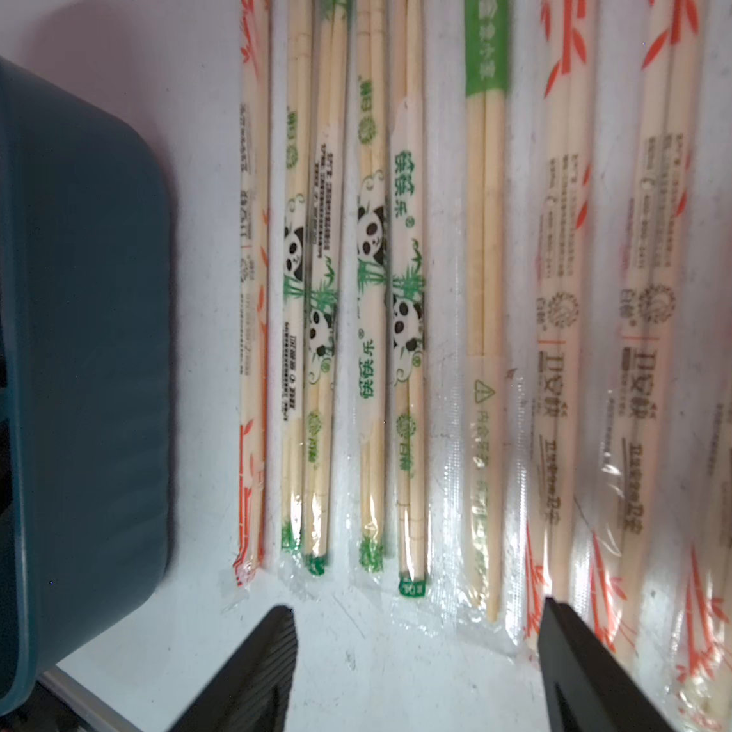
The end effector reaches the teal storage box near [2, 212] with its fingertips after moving 0.13 m to the left, 0.07 m up and 0.08 m forward.
